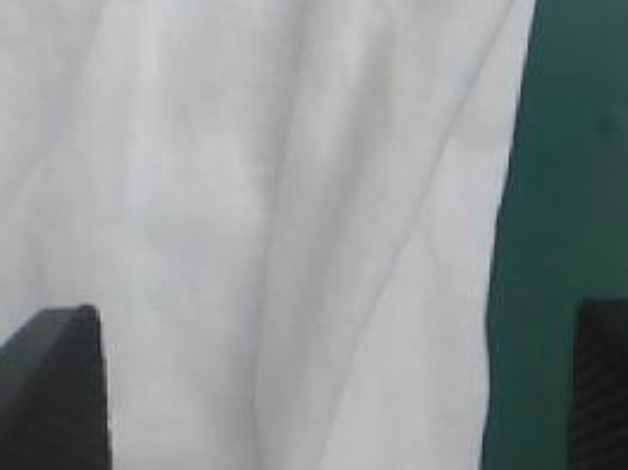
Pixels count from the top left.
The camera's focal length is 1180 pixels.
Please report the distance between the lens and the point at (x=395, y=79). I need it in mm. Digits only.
226
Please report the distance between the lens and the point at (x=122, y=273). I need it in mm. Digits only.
236
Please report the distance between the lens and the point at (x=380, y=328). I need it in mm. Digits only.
237
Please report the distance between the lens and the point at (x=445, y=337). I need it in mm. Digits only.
237
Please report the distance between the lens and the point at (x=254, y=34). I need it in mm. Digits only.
226
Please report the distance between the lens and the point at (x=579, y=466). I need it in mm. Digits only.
122
